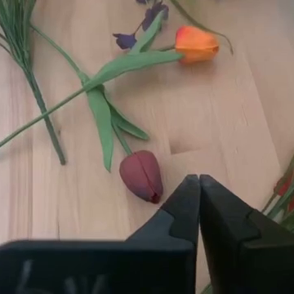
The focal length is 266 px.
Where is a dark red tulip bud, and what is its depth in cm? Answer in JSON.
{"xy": [141, 175], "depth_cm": 20.8}
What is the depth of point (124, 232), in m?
0.23
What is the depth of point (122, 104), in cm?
27.0
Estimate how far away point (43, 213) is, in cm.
24.3
